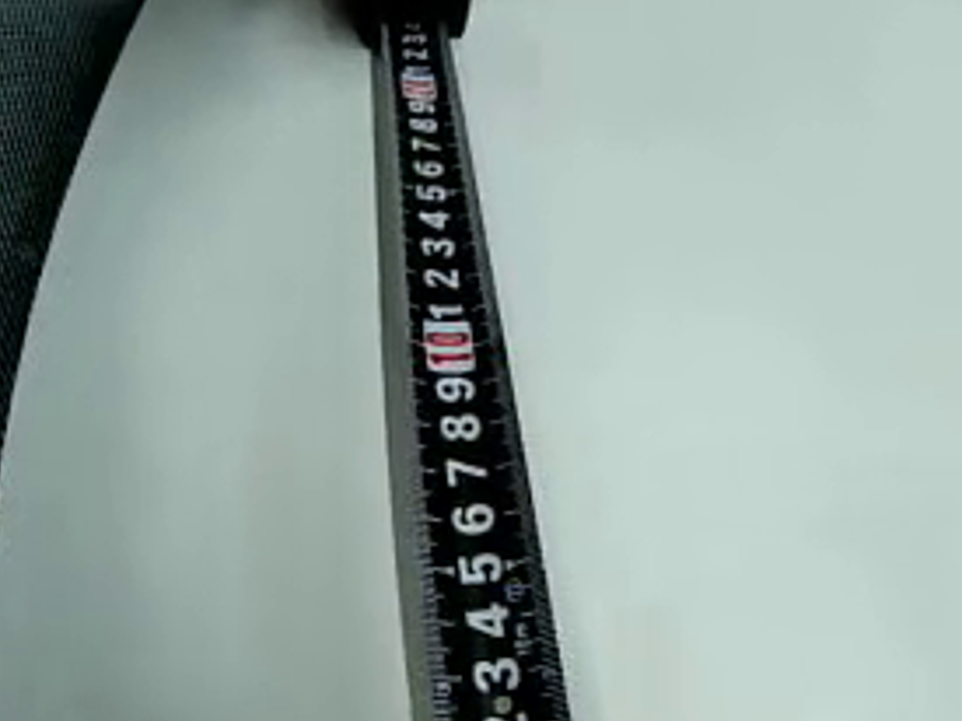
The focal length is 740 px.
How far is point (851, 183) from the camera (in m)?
0.20
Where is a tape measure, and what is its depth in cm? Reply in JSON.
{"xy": [474, 582], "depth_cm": 13.6}
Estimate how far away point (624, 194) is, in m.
0.20
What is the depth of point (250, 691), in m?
0.13
